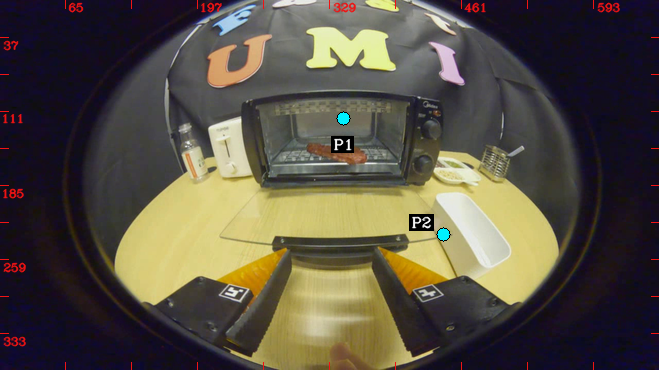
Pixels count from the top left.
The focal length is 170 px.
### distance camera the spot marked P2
Roughly 180 mm from the viewpoint.

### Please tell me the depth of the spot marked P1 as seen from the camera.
Estimated at 417 mm.

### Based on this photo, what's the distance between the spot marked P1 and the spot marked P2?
About 393 mm apart.

